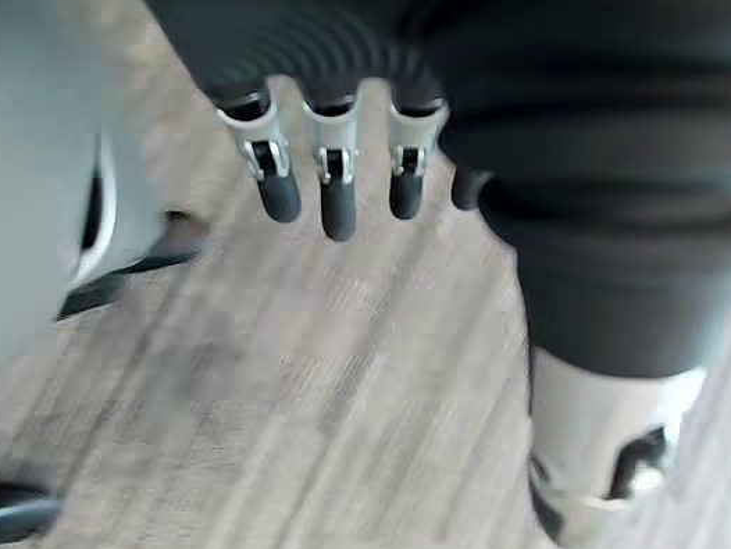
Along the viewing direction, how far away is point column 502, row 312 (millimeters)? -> roughly 702 millimetres
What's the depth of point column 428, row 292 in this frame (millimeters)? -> roughly 660 millimetres
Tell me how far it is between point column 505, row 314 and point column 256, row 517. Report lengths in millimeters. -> roughly 494 millimetres
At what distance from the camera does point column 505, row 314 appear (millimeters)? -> roughly 704 millimetres
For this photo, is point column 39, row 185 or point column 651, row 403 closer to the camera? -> point column 651, row 403
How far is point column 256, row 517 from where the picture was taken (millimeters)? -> roughly 572 millimetres
